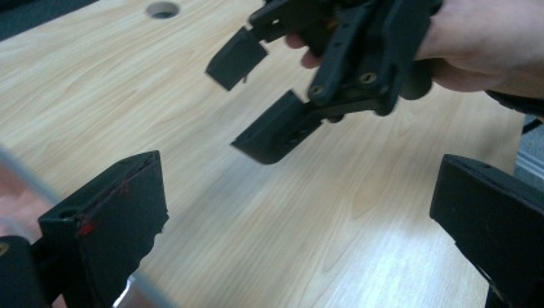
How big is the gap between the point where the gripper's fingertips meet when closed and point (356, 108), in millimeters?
38

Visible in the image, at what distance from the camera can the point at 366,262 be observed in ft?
0.796

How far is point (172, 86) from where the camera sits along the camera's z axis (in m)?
0.338

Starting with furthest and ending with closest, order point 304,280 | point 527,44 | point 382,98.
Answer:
point 304,280, point 527,44, point 382,98

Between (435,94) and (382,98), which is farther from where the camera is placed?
(435,94)

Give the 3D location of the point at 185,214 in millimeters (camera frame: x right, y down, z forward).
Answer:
(-78, 55, 251)

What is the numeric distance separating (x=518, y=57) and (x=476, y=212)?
143 millimetres

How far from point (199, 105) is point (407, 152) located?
244 millimetres

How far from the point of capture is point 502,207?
0.221 ft

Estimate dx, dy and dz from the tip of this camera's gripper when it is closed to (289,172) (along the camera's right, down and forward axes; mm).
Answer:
(8, 11, 172)

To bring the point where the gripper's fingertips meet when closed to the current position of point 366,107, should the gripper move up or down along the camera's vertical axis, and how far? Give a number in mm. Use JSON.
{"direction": "up", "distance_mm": 27}

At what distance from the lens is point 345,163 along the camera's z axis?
0.298 meters

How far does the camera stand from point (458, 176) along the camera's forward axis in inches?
3.15

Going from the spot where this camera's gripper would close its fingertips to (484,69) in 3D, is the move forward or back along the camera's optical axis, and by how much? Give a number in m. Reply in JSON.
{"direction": "forward", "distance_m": 0.055}

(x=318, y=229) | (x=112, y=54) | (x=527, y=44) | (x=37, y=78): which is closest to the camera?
(x=527, y=44)

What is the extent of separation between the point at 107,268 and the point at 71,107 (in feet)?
1.031

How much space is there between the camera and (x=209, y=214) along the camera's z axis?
25.3cm

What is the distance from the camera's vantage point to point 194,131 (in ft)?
0.997

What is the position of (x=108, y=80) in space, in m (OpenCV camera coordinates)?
(-0.198, -0.090, 0.335)

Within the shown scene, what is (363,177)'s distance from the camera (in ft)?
0.954

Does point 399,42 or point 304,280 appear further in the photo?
point 304,280

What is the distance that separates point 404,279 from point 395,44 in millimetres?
204

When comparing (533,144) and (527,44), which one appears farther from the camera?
(533,144)

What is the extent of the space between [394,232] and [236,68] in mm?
204

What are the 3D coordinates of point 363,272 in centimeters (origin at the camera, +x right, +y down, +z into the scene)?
(7.9, 10.2, 23.8)

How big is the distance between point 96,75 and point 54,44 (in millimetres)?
88

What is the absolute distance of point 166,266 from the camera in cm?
22.6
